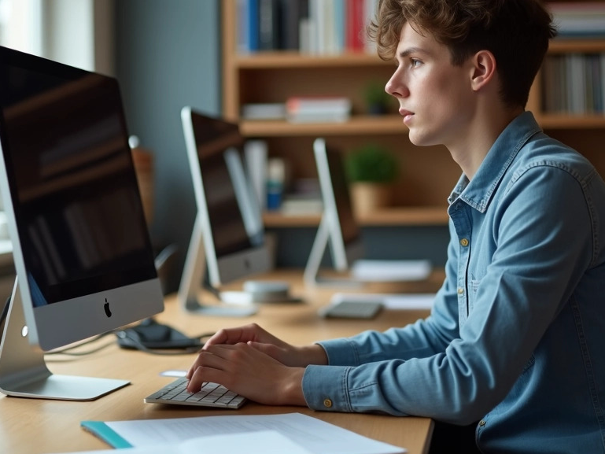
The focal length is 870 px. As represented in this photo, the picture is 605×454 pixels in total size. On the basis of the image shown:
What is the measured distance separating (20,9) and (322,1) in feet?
4.14

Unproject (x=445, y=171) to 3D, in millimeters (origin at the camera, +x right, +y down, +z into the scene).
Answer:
(639, -246, 3860)

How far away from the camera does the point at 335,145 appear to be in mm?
3930

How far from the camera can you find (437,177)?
387 centimetres

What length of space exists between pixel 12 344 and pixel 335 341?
0.56 m

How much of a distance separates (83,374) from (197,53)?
228cm

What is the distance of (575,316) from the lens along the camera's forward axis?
4.24ft

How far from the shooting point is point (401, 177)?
3907mm

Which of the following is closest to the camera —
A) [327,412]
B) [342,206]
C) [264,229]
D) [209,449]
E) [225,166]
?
[209,449]

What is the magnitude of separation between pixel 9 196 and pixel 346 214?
2067 millimetres

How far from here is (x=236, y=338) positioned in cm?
152

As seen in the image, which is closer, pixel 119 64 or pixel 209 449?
pixel 209 449

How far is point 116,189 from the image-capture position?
5.14 ft

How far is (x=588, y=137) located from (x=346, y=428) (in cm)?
290

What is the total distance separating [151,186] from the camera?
3411 millimetres

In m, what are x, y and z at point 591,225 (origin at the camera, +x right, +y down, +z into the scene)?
(0.42, 0.00, 1.27)

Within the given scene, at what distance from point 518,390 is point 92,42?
8.47 feet

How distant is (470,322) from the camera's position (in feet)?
4.04

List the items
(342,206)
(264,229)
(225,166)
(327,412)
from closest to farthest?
(327,412) < (225,166) < (342,206) < (264,229)

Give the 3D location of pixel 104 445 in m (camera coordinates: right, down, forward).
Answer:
(-0.26, 0.28, 1.14)

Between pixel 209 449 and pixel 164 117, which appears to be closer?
pixel 209 449

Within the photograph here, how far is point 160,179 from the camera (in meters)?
3.67

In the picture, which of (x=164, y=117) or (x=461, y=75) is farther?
(x=164, y=117)
